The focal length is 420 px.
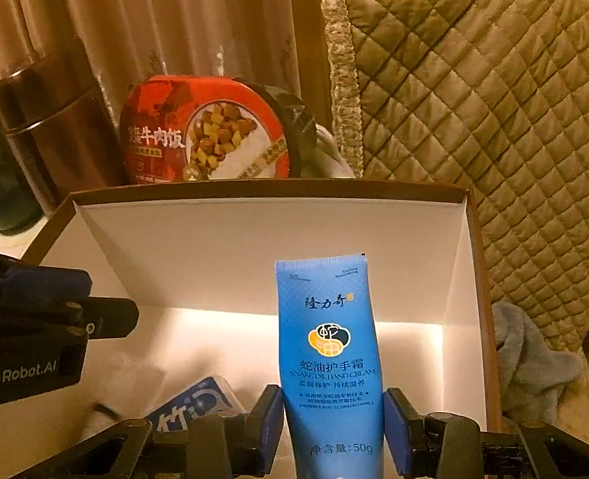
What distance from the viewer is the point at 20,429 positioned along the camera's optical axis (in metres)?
0.194

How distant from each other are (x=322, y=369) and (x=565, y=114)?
0.394m

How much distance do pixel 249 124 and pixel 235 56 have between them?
0.984 metres

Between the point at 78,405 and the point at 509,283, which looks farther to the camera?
the point at 509,283

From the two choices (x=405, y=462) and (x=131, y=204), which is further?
(x=131, y=204)

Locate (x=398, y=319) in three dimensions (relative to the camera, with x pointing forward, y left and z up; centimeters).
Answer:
(27.8, -7.0, -5.3)

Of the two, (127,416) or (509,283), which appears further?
(509,283)

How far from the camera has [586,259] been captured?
458mm

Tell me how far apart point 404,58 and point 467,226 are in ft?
0.745

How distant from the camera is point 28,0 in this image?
3.109 ft

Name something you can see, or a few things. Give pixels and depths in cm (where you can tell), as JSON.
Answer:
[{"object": "box", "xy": [272, 238], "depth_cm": 24.7}, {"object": "blue hand cream tube", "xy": [328, 351], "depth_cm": 14.9}, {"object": "blue packet", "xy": [196, 405]}]

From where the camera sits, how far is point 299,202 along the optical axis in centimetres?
22.6

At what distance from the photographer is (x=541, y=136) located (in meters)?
0.386

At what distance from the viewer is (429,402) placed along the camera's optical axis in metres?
0.234

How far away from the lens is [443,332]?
0.850ft

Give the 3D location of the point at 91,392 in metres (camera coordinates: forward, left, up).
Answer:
(0.264, 0.147, -0.103)

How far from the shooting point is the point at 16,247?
426 millimetres

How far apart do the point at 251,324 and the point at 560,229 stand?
15.29 inches
